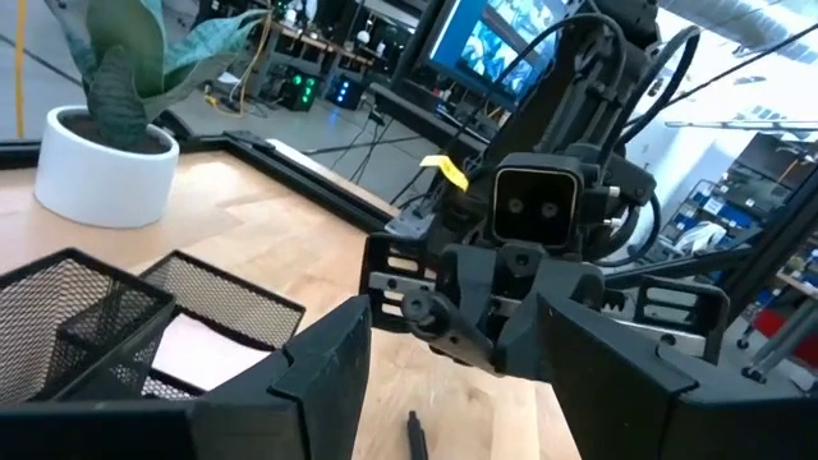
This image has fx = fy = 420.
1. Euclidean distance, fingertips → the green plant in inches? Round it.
About 13 in.
